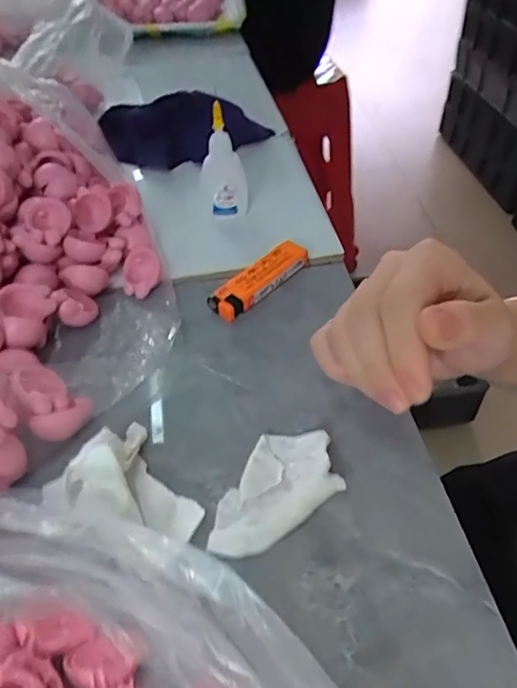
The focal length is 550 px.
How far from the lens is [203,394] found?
0.327 meters

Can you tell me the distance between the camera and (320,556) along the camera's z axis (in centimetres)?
25.8

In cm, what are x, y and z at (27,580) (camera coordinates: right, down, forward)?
(-9.0, 9.2, 21.3)

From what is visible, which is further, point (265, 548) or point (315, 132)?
point (315, 132)

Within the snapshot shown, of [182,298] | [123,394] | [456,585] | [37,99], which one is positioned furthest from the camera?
[37,99]

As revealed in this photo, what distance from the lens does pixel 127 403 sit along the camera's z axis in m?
0.318

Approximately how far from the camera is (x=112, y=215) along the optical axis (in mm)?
392

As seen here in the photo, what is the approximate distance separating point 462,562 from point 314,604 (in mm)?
72

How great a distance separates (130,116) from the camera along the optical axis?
0.523 meters

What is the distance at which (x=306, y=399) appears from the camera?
0.319 metres

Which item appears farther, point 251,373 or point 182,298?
point 182,298

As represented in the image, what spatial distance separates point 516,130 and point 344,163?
68.8 centimetres

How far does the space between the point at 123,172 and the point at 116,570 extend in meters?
0.357

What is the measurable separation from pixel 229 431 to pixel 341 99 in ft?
4.117

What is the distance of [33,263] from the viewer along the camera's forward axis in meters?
0.367

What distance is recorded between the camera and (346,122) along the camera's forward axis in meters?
1.405

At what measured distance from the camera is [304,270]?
0.395m

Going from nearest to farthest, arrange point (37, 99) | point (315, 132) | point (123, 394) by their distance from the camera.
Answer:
point (123, 394), point (37, 99), point (315, 132)

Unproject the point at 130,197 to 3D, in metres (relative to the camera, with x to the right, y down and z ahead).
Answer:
(-0.090, -0.103, 0.385)

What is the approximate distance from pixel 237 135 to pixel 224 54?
34.7cm

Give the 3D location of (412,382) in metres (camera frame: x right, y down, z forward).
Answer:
(0.064, 0.016, 0.229)

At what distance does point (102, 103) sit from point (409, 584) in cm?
54.5

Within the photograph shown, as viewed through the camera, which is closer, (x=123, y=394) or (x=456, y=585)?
(x=456, y=585)
